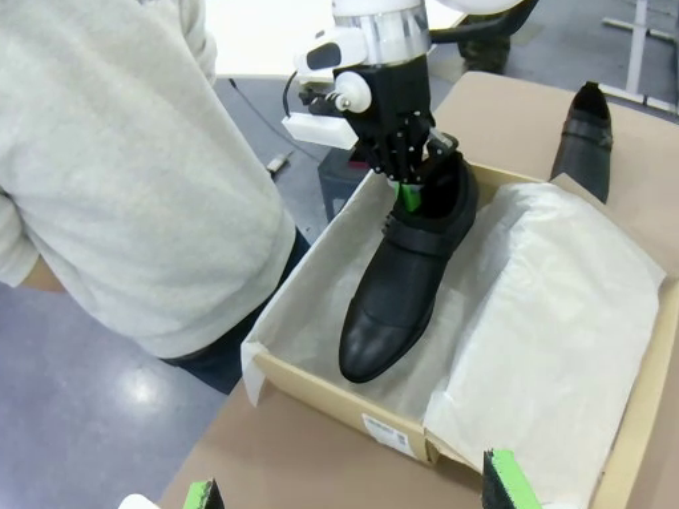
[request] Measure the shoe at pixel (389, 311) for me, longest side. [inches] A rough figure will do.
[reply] 10
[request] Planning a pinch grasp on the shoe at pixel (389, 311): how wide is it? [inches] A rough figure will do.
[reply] 3
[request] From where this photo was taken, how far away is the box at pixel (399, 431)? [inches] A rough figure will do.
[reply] 17
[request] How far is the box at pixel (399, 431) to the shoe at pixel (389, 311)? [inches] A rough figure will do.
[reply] 5
